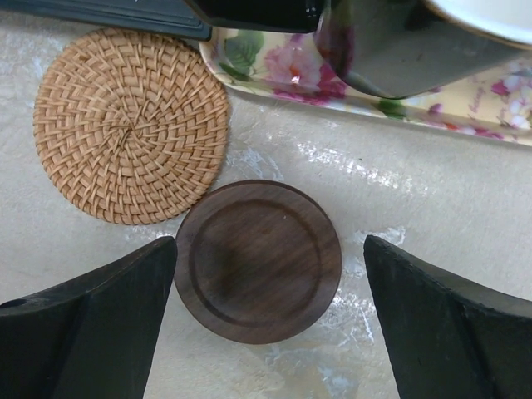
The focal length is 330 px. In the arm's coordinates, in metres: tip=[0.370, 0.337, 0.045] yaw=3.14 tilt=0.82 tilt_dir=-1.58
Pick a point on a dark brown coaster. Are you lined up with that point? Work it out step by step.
Dark brown coaster: pixel (258, 259)
Where the gripper would land if lowered straight down: (270, 236)
Gap right in the picture: about -0.006 m
Gap up in the picture: about -0.012 m
Picture right, in the arm's axes = (cos(yaw), sin(yaw)) = (cos(3.14), sin(3.14)) = (-1.000, 0.002)
Picture up, in the arm's axes = (-sin(yaw), cos(yaw)) = (-0.002, -1.000)
Move = gap right * picture right + gap up * picture up = -0.006 * (-1.000, 0.002) + (-0.012) * (-0.002, -1.000) = (0.006, 0.012) m
New position = tip + move = (0.370, 0.337) + (0.006, 0.012) = (0.376, 0.349) m
Distance to move = sqrt(0.006^2 + 0.012^2) = 0.013 m
Lined up (within 0.02 m)? 0.013 < 0.02, so yes
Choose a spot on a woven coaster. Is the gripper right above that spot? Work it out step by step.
Woven coaster: pixel (130, 125)
Where the gripper would land if lowered straight down: (270, 236)
Gap right in the picture: about -0.070 m
Gap up in the picture: about 0.057 m
Picture right, in the arm's axes = (cos(yaw), sin(yaw)) = (cos(3.14), sin(3.14)) = (-1.000, 0.002)
Picture up, in the arm's axes = (-sin(yaw), cos(yaw)) = (-0.002, -1.000)
Move = gap right * picture right + gap up * picture up = -0.070 * (-1.000, 0.002) + 0.057 * (-0.002, -1.000) = (0.070, -0.057) m
New position = tip + move = (0.370, 0.337) + (0.070, -0.057) = (0.440, 0.280) m
Distance to move = sqrt(0.070^2 + (-0.057)^2) = 0.090 m
Lined up (within 0.02 m)? 0.090 >= 0.02, so no
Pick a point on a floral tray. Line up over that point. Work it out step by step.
Floral tray: pixel (465, 116)
Where the gripper would land if lowered straight down: (270, 236)
Gap right in the picture: about 0.102 m
Gap up in the picture: about 0.062 m
Picture right, in the arm's axes = (cos(yaw), sin(yaw)) = (cos(3.14), sin(3.14)) = (-1.000, 0.002)
Picture up, in the arm's axes = (-sin(yaw), cos(yaw)) = (-0.002, -1.000)
Move = gap right * picture right + gap up * picture up = 0.102 * (-1.000, 0.002) + 0.062 * (-0.002, -1.000) = (-0.102, -0.062) m
New position = tip + move = (0.370, 0.337) + (-0.102, -0.062) = (0.268, 0.275) m
Distance to move = sqrt((-0.102)^2 + (-0.062)^2) = 0.119 m
Lined up before moving (within 0.02 m)? 0.119 >= 0.02, so no
